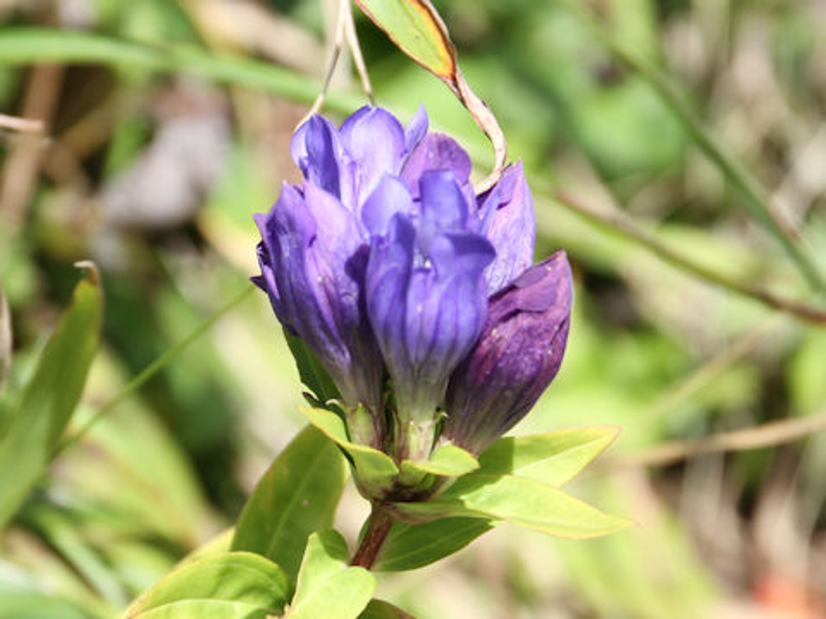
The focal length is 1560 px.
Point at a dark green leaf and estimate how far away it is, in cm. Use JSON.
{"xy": [293, 501], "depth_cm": 24.9}
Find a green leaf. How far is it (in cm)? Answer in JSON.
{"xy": [518, 506], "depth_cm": 22.0}
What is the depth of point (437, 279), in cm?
20.5
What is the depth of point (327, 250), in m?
0.206
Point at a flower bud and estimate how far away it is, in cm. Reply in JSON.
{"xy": [511, 356], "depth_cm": 21.4}
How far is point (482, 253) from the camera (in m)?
0.203
